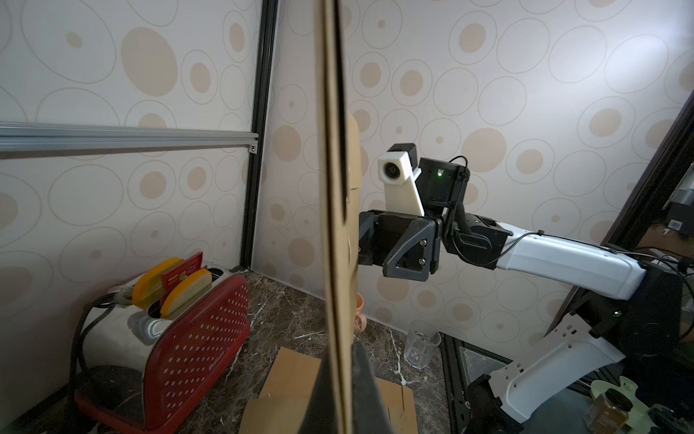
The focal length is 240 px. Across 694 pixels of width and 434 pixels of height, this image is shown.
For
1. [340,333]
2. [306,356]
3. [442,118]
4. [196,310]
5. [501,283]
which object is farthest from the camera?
[501,283]

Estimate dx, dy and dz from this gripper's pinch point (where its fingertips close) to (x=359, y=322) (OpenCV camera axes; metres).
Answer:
(0.041, 0.216, 0.565)

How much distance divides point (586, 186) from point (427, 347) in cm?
54.8

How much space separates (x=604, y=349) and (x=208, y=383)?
680 mm

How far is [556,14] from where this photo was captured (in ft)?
1.76

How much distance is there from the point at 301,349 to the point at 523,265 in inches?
20.54

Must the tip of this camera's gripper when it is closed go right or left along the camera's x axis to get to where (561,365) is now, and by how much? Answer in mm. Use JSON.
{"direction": "right", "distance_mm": 359}

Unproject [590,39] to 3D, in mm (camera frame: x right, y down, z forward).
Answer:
(542, -365, 533)

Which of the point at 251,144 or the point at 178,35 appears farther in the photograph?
the point at 251,144

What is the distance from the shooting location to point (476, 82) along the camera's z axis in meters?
0.61

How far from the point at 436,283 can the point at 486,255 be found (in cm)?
43.5

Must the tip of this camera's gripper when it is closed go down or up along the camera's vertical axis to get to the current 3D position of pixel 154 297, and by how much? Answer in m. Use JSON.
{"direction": "down", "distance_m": 0.078}

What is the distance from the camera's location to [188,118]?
56.3 centimetres

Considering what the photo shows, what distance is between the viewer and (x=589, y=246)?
0.37 m

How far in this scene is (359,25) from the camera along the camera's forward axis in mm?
651

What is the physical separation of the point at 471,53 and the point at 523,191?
352mm

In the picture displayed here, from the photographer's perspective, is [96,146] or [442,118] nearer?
[96,146]

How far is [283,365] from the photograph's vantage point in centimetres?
56.6

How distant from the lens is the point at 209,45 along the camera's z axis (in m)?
0.56

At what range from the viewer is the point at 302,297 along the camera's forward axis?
2.628 feet

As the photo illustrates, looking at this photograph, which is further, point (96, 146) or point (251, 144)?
point (251, 144)

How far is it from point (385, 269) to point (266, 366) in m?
0.47

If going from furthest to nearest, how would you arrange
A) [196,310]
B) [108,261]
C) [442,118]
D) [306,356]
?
[442,118], [306,356], [108,261], [196,310]

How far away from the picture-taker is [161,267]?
16.70 inches

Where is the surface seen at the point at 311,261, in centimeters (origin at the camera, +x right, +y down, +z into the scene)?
(-11.7, 14.7, 86.8)

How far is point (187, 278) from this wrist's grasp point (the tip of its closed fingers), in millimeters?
427

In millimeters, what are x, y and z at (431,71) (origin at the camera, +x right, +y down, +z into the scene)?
(225, -354, 629)
